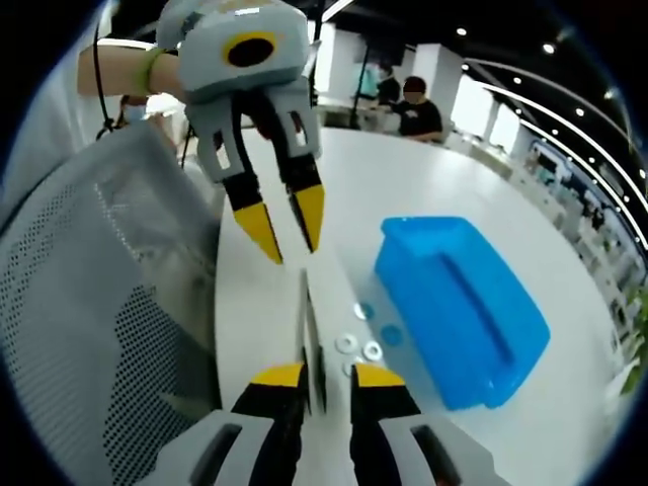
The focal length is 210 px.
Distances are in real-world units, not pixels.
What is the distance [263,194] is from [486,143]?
19.253ft

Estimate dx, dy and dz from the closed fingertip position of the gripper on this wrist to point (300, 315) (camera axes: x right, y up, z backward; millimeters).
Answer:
(-25, 17, -39)

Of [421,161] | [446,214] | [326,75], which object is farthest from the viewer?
[326,75]

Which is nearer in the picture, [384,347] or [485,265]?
[384,347]

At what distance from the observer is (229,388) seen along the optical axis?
115 mm

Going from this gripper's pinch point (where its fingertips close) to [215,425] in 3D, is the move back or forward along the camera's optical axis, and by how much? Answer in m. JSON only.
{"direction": "back", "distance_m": 0.081}

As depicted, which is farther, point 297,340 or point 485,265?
point 485,265

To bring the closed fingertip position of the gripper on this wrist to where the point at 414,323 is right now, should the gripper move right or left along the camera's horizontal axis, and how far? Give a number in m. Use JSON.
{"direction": "right", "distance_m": 0.066}

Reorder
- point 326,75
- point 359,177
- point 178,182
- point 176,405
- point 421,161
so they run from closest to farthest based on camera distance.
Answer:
1. point 176,405
2. point 178,182
3. point 359,177
4. point 421,161
5. point 326,75

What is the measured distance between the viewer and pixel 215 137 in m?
0.11

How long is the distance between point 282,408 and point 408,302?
0.427 feet

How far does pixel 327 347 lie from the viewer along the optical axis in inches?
5.82

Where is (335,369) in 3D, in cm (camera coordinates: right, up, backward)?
(0.6, -7.7, -13.6)

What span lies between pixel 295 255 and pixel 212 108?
15.1 centimetres

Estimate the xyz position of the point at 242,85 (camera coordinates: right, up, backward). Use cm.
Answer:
(-5.3, 10.9, -9.3)

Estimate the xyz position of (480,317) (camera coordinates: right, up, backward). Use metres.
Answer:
(0.160, -0.061, -0.175)

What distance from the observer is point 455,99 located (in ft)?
8.19

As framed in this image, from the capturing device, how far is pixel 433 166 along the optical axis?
1.748 feet

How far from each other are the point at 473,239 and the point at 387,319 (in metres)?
0.14

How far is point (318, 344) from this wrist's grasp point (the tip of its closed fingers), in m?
0.03

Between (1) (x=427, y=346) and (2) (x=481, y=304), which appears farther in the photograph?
(2) (x=481, y=304)

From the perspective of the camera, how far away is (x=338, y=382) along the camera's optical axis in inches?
5.11

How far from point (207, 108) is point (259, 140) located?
1.532 ft

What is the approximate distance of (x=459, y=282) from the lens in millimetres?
206

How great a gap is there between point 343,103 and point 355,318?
7.975 ft

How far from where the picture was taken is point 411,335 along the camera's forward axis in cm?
16.0

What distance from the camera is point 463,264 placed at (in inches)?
8.37
